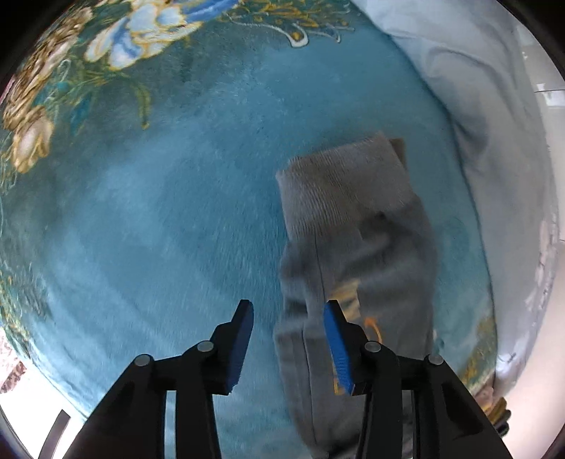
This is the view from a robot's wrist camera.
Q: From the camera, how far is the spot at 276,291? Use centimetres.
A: 17.0
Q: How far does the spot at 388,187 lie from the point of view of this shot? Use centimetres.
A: 15.7
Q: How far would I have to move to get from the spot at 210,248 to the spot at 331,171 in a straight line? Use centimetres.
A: 10.5
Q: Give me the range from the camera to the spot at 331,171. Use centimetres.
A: 15.1
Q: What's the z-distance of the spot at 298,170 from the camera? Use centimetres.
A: 14.3
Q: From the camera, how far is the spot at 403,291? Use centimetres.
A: 17.3
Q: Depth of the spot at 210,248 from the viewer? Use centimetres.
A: 15.2
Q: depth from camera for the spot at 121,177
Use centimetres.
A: 12.4
